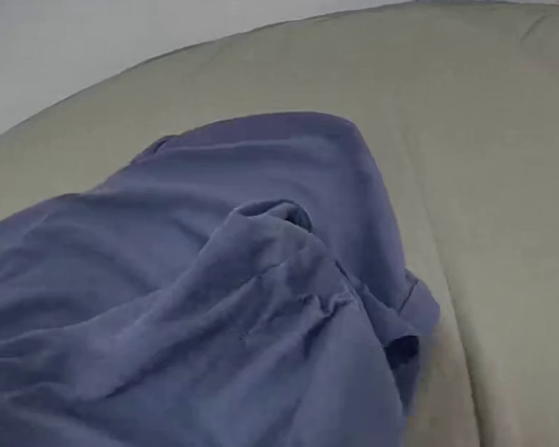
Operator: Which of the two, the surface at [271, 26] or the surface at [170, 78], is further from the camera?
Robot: the surface at [271, 26]
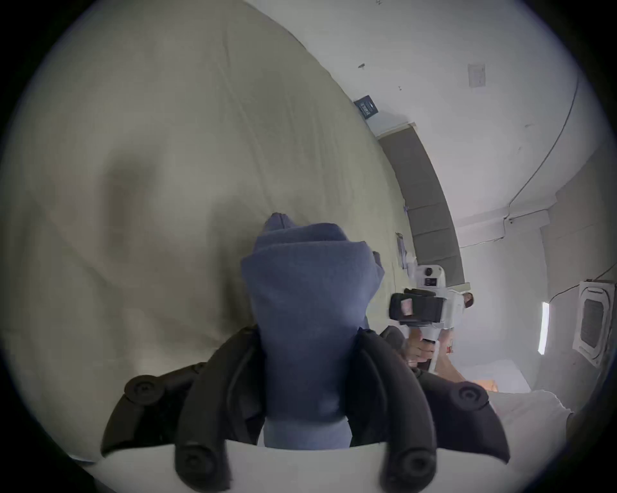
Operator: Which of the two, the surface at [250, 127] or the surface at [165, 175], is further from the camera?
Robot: the surface at [250, 127]
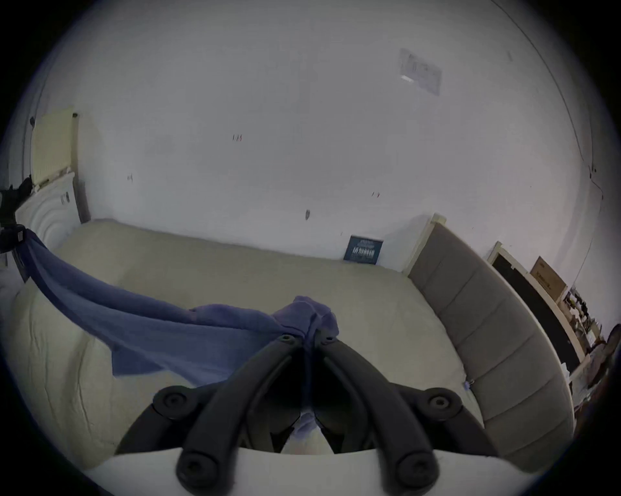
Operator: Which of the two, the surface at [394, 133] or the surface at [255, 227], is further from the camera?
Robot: the surface at [255, 227]
